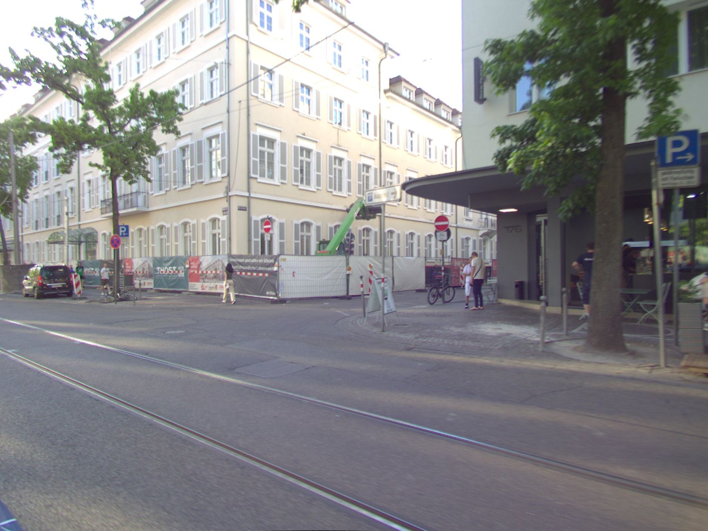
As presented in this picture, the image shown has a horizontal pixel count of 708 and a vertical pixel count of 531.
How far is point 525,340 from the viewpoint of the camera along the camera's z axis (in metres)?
8.63

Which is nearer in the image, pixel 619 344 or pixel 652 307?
pixel 619 344

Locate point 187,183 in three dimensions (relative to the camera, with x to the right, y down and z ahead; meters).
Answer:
(-9.15, -4.38, 23.68)

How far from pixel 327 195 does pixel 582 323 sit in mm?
17808

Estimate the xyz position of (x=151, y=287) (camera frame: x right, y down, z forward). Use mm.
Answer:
(-11549, 1222, 24450)

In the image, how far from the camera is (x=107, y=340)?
30.0 ft

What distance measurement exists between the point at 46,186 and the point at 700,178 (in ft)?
147

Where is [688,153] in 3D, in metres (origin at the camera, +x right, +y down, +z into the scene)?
(5.52, -1.80, 7.75)

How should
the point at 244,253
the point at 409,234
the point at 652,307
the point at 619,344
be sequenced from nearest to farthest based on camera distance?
the point at 619,344 → the point at 652,307 → the point at 244,253 → the point at 409,234

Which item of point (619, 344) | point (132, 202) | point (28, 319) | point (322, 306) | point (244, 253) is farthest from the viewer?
point (132, 202)

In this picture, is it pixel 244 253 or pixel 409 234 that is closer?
pixel 244 253

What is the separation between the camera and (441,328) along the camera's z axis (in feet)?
33.9

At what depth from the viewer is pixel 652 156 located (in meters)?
9.51

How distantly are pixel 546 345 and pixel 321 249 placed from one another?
15.9 m

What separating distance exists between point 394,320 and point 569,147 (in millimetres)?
6148

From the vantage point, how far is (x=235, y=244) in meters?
20.8

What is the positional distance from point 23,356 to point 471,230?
128 feet

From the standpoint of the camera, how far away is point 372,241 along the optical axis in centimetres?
2963

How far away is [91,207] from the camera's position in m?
31.2

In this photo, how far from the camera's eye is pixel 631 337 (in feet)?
25.5

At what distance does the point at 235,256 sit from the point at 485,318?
12.8 metres

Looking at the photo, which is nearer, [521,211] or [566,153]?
[566,153]

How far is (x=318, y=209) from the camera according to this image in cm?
2546
